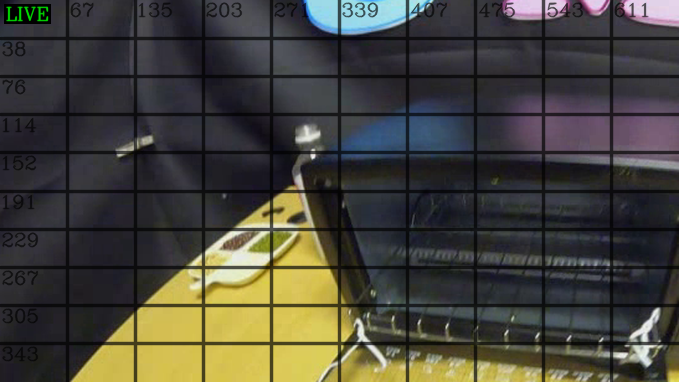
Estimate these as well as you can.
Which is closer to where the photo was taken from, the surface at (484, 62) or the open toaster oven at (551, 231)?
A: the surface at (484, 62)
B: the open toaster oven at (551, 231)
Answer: B
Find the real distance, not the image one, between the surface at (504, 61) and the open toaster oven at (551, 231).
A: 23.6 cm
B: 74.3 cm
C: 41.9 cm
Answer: C
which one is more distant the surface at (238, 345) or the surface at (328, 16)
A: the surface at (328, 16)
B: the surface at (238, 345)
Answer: A
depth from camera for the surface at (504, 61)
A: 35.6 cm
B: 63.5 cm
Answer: B
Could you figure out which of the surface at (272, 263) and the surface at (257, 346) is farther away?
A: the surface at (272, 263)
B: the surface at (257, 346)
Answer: A
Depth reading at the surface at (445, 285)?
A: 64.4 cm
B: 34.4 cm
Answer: B
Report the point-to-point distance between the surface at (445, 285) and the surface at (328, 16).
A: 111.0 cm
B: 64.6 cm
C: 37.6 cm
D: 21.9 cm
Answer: B
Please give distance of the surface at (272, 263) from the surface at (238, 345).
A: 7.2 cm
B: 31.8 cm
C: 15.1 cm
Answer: C
